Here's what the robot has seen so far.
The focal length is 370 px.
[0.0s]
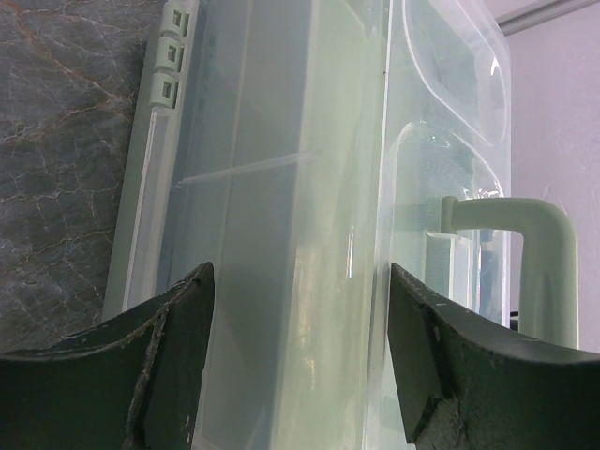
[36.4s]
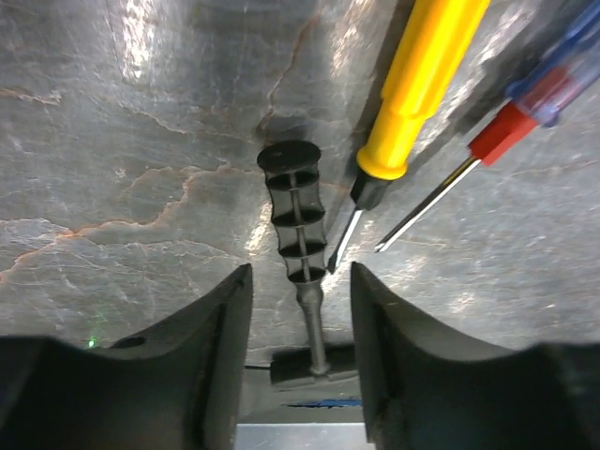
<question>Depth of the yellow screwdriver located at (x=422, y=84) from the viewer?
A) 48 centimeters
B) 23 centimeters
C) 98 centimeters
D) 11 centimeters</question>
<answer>D</answer>
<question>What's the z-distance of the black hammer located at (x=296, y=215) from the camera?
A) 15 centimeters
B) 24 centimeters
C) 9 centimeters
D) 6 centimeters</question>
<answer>A</answer>
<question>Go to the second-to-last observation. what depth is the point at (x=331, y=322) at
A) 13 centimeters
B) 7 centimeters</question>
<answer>A</answer>
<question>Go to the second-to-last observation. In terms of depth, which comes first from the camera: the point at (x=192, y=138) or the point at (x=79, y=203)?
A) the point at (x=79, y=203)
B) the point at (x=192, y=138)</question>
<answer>B</answer>
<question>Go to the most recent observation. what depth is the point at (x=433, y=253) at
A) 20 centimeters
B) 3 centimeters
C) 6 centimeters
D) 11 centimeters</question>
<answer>A</answer>
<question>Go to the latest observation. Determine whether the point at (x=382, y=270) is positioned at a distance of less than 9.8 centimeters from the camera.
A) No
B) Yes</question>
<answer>A</answer>
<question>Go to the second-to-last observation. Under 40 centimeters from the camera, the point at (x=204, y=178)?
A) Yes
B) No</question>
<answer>A</answer>
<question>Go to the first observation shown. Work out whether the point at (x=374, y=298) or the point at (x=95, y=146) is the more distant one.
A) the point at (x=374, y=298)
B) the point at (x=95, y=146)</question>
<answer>B</answer>
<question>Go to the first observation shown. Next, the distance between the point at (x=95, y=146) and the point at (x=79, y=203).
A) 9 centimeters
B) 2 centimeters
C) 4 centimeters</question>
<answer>C</answer>
